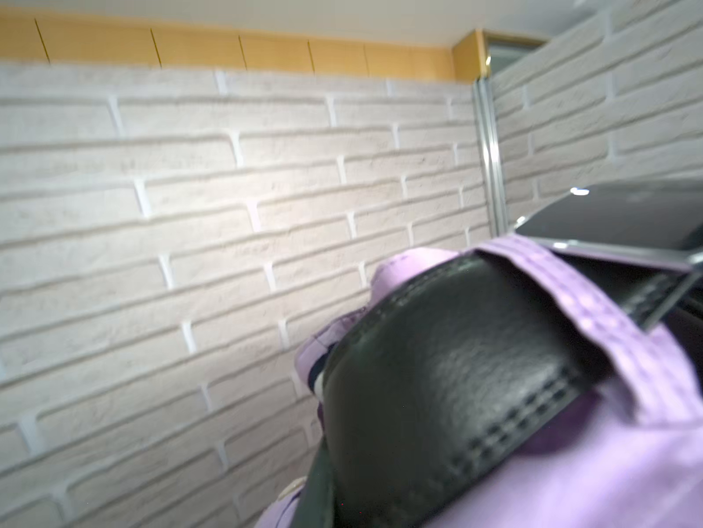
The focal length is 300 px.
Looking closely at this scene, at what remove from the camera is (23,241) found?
0.378m

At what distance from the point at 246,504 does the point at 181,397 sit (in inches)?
8.15

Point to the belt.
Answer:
(439, 365)

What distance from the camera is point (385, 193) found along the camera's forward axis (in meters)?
0.659

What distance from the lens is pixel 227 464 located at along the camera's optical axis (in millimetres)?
464

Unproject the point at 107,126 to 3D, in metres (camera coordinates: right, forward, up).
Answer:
(-0.346, 0.427, 0.182)

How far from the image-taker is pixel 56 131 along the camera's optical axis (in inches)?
15.70

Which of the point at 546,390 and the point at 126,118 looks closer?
the point at 546,390

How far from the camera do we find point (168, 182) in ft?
1.514

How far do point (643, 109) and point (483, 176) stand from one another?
33.0 cm

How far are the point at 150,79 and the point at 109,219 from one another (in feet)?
0.658

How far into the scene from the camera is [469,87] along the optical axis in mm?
813

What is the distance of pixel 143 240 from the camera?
1.456 feet

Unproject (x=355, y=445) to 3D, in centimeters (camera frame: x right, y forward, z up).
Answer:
(0.1, 6.7, -3.9)

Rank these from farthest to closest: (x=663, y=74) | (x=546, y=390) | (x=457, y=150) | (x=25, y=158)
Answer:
(x=457, y=150) > (x=663, y=74) > (x=25, y=158) > (x=546, y=390)

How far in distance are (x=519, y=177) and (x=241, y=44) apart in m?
0.698

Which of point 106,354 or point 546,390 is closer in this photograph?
point 546,390

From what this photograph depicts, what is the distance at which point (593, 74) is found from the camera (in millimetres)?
617
